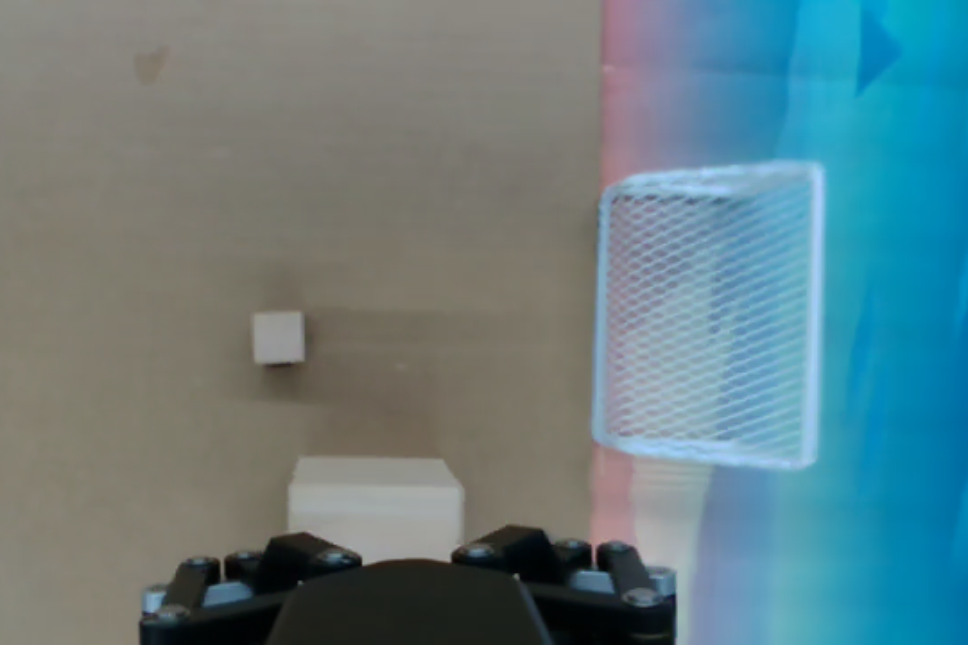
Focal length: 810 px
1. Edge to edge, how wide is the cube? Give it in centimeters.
2.1 cm.
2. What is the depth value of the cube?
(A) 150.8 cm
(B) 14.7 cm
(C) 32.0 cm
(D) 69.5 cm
(C)
